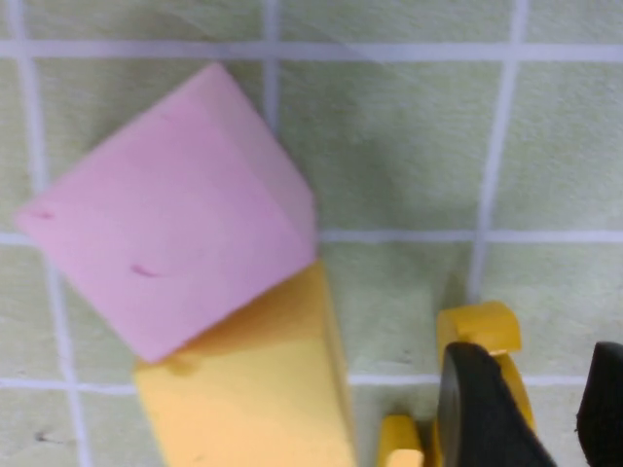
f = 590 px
the yellow cube at pixel (243, 388) z distance from camera	10.4 centimetres
the yellow cube at pixel (243, 388) ↔ the pink block at pixel (171, 210) distance	3.5 centimetres
the pink block at pixel (171, 210) or the spot at pixel (577, 194) farther away	the spot at pixel (577, 194)
